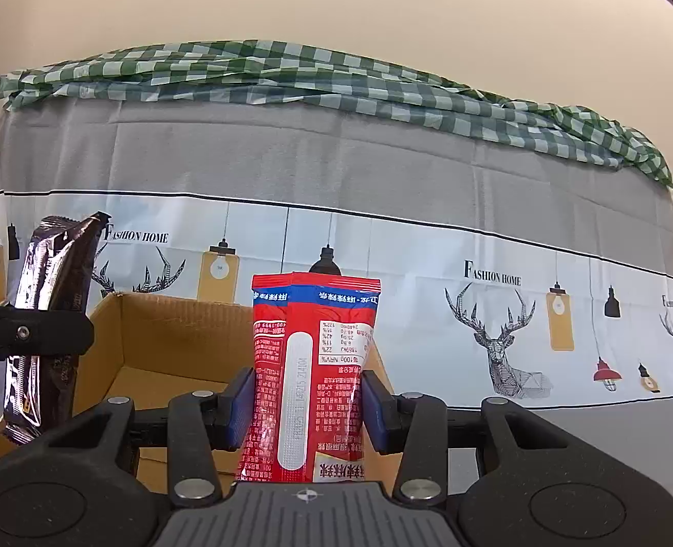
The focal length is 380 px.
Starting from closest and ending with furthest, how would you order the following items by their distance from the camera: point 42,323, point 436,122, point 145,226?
1. point 42,323
2. point 145,226
3. point 436,122

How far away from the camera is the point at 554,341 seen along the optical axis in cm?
62.2

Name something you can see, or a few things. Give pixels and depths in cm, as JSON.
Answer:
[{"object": "tall red plastic snack packet", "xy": [312, 379], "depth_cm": 13.5}, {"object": "open brown cardboard box", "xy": [167, 338], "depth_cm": 39.7}, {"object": "green checked cloth", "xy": [312, 71], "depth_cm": 59.2}]

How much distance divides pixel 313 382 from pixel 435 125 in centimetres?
61.8

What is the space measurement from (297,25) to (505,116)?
469mm

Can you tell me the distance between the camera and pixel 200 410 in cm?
8.6

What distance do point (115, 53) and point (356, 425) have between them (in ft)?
2.664

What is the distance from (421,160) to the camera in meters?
0.642

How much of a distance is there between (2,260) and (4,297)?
2.70 inches

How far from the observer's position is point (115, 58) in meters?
0.526

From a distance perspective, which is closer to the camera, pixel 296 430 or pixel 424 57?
pixel 296 430

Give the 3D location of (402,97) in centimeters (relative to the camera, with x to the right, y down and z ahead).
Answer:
(11.8, -30.6, 61.4)

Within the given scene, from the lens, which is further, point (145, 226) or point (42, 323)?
point (145, 226)

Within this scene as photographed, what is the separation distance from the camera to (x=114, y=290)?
555 millimetres

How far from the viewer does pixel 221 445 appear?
0.089 m

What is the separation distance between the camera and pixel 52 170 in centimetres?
53.8

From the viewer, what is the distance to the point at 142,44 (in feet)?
2.163

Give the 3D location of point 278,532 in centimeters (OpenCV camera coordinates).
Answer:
(-0.8, 3.8, 4.6)
